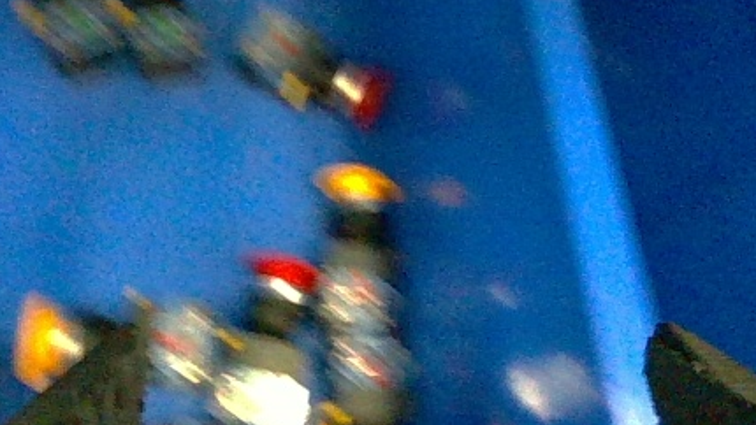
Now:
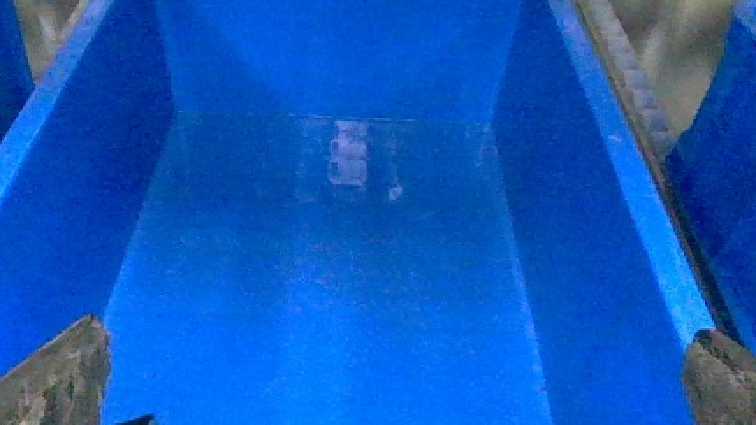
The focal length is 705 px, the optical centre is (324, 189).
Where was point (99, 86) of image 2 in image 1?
out of view
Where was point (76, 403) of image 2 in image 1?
on the gripper
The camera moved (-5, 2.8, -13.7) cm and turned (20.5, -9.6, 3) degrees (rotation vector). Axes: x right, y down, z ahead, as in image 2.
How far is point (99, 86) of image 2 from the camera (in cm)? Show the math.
Same point in image 1: out of view, so can't triangulate
Depth by eye ≈ 51.2 cm
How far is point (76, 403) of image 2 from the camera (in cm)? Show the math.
Same point in image 1: it moves with the camera, so can't triangulate
Depth by eye ≈ 8.8 cm
